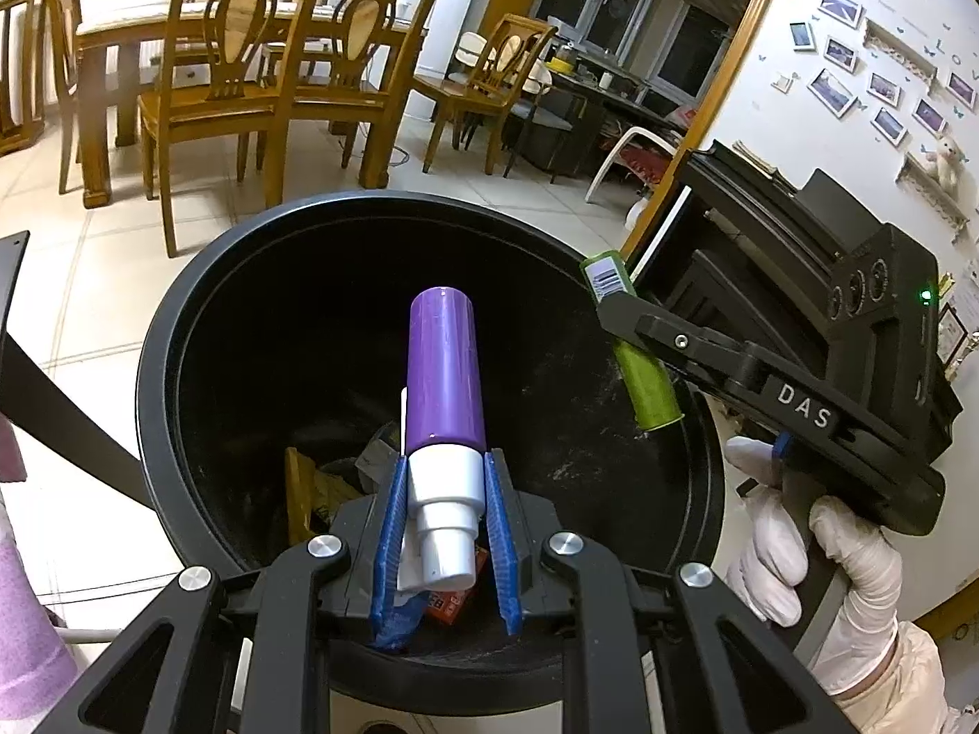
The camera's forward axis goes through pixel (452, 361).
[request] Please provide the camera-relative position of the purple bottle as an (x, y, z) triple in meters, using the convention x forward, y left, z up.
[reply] (0.140, 0.000, -0.002)
